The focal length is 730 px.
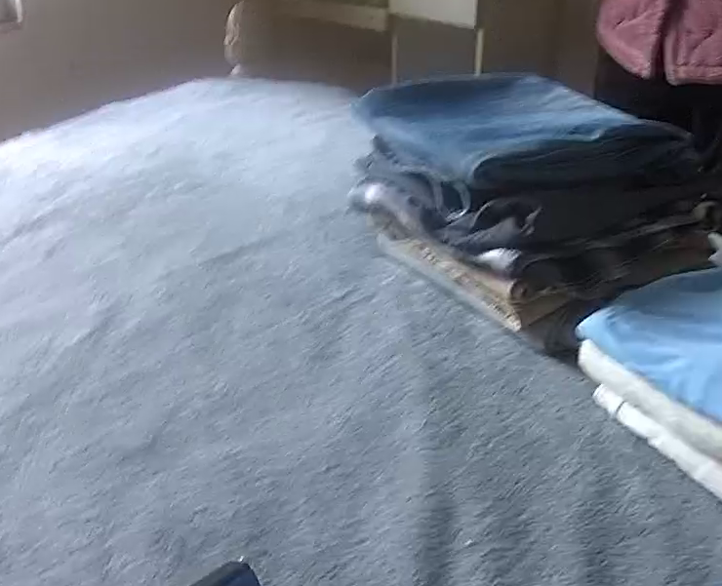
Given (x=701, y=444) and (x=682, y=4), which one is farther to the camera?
(x=682, y=4)

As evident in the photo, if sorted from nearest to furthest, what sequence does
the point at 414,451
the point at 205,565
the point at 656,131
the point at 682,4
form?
the point at 205,565 < the point at 414,451 < the point at 656,131 < the point at 682,4

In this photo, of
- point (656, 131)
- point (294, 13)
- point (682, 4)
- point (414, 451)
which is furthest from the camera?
point (294, 13)

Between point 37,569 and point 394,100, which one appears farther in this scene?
point 394,100

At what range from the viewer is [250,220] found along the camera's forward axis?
0.786 metres

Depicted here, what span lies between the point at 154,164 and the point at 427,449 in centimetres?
65.3

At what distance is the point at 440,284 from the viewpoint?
643mm

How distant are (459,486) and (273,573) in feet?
0.425

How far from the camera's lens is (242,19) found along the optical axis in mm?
1411

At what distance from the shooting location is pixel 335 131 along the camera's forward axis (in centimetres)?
103.9

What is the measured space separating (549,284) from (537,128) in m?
0.148

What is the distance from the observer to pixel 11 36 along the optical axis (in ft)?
5.473

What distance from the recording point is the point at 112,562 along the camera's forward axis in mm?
410

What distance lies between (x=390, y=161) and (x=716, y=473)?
38.3 centimetres

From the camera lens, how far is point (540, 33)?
164.0 centimetres

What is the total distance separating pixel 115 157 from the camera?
39.61 inches

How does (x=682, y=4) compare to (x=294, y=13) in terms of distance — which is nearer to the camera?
(x=682, y=4)

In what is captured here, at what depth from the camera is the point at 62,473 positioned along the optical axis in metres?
0.477

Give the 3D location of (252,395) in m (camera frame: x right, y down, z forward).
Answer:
(-0.082, 0.074, 0.535)

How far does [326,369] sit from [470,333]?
0.121 meters

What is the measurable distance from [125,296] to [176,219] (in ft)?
0.525

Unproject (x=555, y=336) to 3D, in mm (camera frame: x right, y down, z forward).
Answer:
(152, 33, 556)

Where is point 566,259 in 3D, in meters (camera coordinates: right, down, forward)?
(0.152, -0.026, 0.530)
